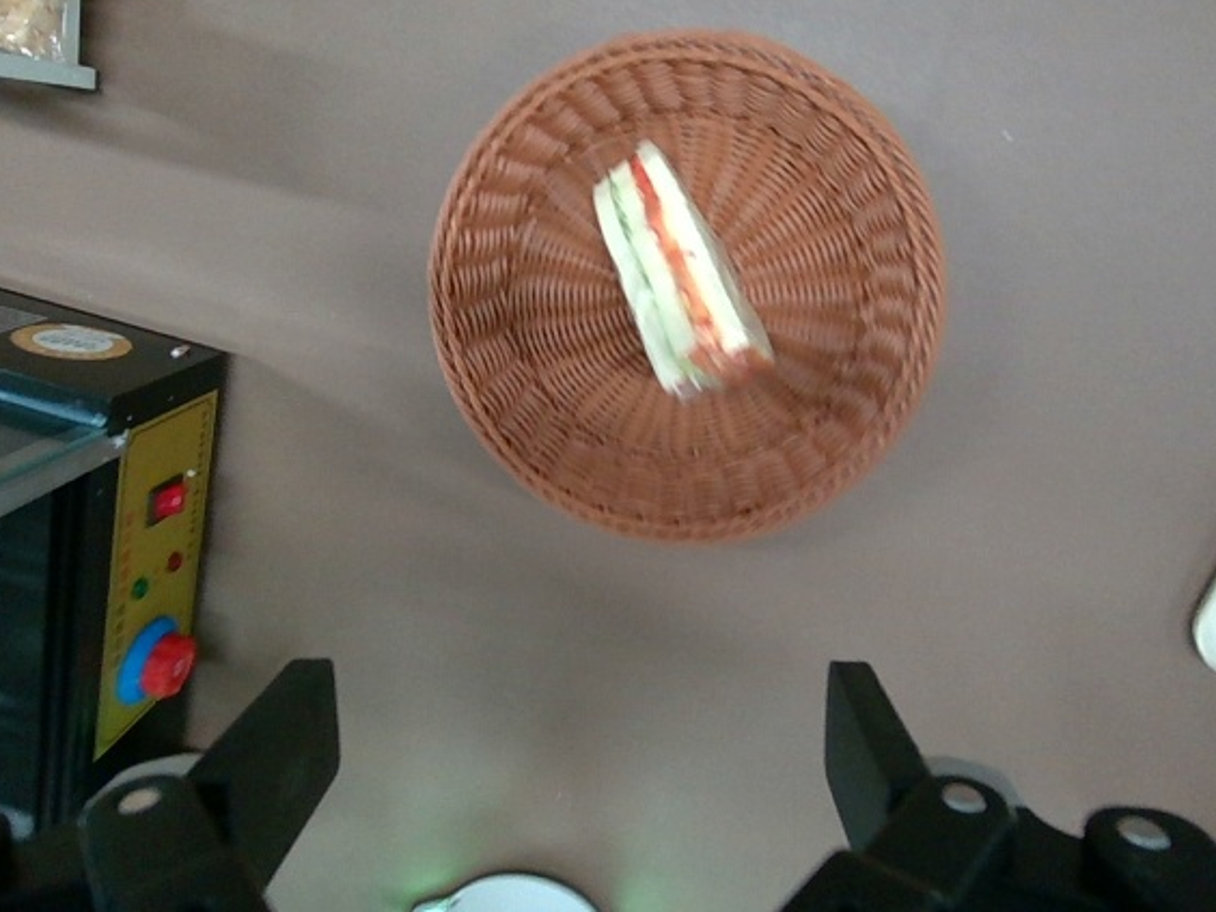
> Of the sandwich and the basket at [816, 438], which object has the smaller physical size?
sandwich
> Say right or left: which way should the basket at [816, 438] move to be centred horizontally in this photo?
left
> In camera-relative terms, what left/right, up/down and forward/back movement carries the sandwich at [680, 268] to the position of the basket at [816, 438]? Measure in cm. Use signs: + is right and down and forward.
[9, 9, 9]
